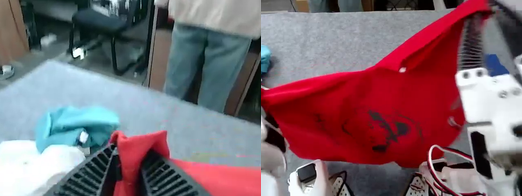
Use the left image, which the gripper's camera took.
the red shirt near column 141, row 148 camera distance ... 11 cm
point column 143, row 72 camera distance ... 212 cm
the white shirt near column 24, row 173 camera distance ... 38 cm
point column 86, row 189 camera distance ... 9 cm
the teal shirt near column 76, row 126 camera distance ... 47 cm
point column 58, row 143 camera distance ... 44 cm
